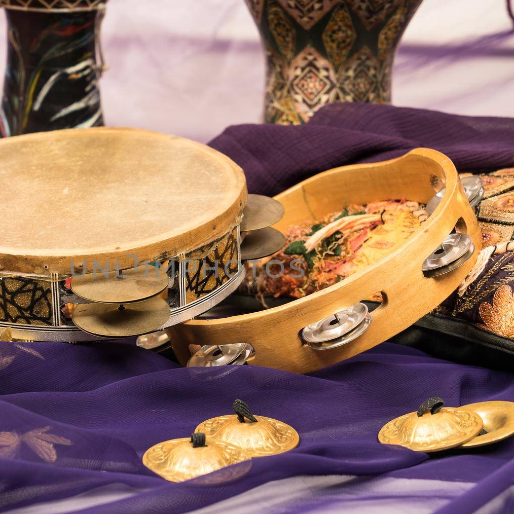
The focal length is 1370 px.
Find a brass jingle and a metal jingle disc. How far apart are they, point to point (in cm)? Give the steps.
Brass jingle: pixel (191, 457), depth ≈ 74.1 cm
Metal jingle disc: pixel (120, 285), depth ≈ 79.3 cm
Offset across the image ≈ 10.1 cm
Depth offset = 79.3 − 74.1 = 5.2 cm
Total distance = √(offset across the image² + depth offset²) = √(10.1² + 5.2²) = 11.4 cm
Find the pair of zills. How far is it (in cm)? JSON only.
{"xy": [221, 445], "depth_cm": 75.3}
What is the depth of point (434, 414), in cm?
76.9
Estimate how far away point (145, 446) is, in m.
0.772
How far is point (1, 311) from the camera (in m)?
0.827
